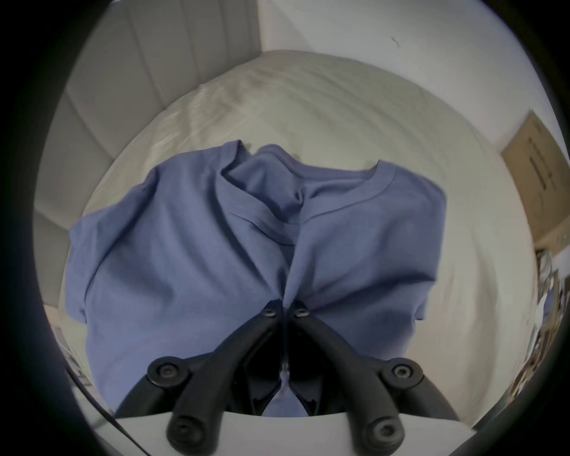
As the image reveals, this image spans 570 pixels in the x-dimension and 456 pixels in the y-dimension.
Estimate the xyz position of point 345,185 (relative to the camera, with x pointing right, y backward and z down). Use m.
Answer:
(0.052, -0.138, -0.038)

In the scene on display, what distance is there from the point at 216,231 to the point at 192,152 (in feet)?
0.35

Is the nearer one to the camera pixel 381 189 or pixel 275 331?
pixel 275 331

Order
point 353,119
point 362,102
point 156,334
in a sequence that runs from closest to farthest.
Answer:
point 156,334 < point 353,119 < point 362,102

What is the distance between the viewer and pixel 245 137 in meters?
0.17

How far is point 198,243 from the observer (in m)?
0.12

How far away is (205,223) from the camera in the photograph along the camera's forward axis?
0.402 feet

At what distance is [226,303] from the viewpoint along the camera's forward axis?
106 millimetres

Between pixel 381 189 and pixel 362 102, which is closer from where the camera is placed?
pixel 381 189

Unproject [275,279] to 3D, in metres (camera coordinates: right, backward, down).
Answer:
(-0.006, -0.107, 0.034)

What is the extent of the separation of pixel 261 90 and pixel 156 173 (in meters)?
0.22

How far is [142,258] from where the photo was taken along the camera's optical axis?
0.386ft

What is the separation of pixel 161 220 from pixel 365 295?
0.18 m

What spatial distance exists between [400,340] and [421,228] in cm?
10.0

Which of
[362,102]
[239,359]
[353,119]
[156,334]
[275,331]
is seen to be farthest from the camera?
[362,102]

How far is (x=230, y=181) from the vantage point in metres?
0.14

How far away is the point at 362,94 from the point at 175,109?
35.6 cm

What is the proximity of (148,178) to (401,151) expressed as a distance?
0.30 m

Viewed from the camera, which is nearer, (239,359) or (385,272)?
(239,359)

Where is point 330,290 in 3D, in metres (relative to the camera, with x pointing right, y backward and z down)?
(0.031, -0.110, 0.043)

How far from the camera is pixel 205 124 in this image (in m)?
0.19

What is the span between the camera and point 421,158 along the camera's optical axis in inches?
6.26

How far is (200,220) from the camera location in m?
0.12
